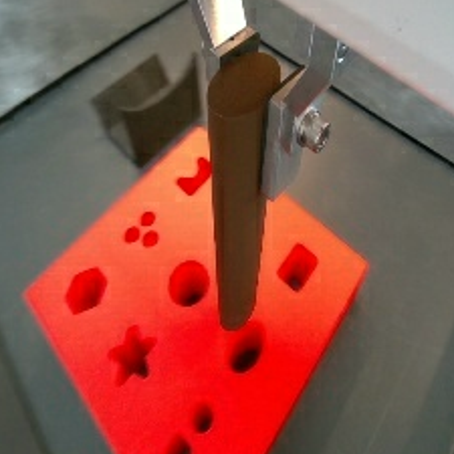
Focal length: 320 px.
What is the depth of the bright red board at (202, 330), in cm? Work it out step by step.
Actual size ≈ 23.0 cm
Edges: (87, 234), (292, 405)
Size in pixels = √((292 − 87)² + (405 − 234)²) = 267 px
Distance = focal length × actual size / size in pixels = 320 × 23.0 / 267 = 27.6 cm
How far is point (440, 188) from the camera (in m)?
0.40
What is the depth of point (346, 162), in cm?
42.4
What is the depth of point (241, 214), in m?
0.14
